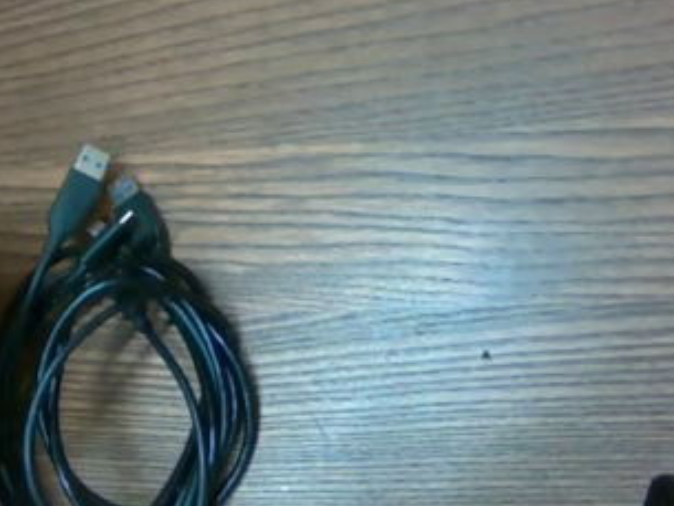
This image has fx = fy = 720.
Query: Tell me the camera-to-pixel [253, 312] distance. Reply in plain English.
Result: 0.297 meters or so.
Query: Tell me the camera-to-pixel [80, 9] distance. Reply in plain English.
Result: 0.342 meters or so.
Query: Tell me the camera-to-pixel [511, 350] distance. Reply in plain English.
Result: 0.280 meters or so.
